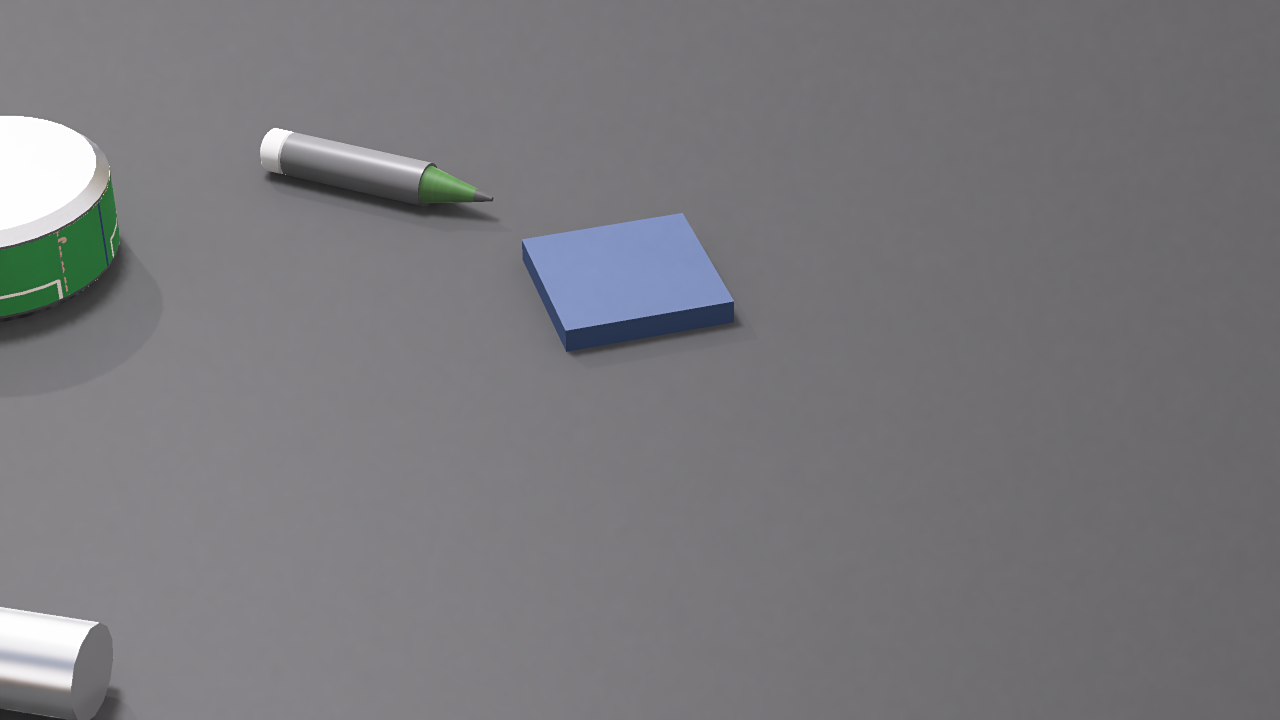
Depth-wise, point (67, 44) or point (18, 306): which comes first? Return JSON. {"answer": "point (18, 306)"}
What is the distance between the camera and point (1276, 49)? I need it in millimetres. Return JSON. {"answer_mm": 989}
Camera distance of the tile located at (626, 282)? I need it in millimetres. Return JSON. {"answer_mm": 844}
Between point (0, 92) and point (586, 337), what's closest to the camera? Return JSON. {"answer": "point (586, 337)"}
